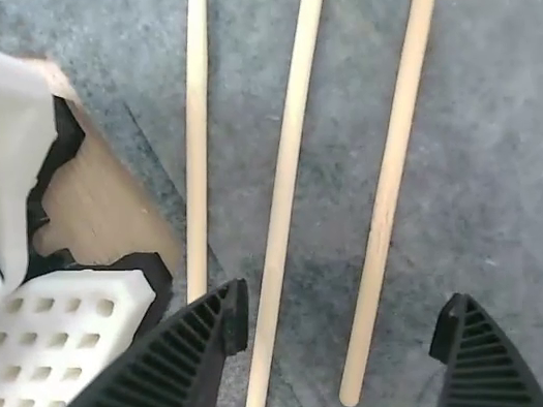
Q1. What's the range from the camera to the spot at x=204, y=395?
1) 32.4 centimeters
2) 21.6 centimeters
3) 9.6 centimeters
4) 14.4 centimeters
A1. 3

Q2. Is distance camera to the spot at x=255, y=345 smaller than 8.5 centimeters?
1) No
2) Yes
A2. 1

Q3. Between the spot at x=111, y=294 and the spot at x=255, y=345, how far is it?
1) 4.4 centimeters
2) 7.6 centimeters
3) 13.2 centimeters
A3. 1

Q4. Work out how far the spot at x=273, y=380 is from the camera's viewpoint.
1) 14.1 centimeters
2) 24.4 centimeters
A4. 1

